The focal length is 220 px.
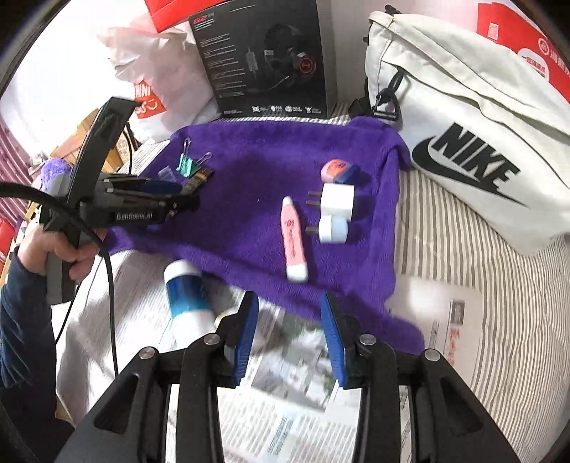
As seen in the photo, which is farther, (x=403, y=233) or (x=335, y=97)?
(x=335, y=97)

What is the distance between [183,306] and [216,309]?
1.46 inches

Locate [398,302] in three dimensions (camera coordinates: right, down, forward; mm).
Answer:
(87, 48, 156)

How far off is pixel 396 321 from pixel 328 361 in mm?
61

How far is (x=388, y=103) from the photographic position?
18.4 cm

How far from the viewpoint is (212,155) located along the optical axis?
298 millimetres

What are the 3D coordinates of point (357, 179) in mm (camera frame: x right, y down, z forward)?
(72, -66, 218)

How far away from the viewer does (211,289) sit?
190mm

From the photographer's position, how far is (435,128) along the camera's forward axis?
6.32 inches

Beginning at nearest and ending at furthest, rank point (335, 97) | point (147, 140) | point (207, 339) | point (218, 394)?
1. point (207, 339)
2. point (218, 394)
3. point (335, 97)
4. point (147, 140)

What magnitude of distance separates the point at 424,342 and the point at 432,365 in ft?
0.272

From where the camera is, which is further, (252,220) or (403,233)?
(252,220)

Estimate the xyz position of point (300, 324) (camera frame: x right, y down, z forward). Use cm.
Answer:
(0.8, 6.5, 16.4)

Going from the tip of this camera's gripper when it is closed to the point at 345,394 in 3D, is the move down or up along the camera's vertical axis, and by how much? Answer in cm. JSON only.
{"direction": "down", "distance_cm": 7.6}

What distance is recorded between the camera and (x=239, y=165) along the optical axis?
271mm

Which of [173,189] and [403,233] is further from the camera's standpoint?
[173,189]

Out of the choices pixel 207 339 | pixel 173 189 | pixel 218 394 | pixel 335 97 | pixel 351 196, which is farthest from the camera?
pixel 335 97

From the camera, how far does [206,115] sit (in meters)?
0.358

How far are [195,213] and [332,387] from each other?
0.225 metres

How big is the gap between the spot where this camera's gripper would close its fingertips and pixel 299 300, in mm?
15

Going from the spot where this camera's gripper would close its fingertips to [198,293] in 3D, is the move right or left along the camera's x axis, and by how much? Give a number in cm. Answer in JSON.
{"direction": "left", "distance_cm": 7.4}

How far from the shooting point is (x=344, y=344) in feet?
0.246

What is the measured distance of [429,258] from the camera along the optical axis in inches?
6.79

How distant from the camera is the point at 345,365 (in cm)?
6.8

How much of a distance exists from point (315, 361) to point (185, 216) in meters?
0.210

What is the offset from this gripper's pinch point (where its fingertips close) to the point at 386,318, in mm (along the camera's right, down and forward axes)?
(58, 11, -10)

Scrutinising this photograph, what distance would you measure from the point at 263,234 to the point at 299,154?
125mm
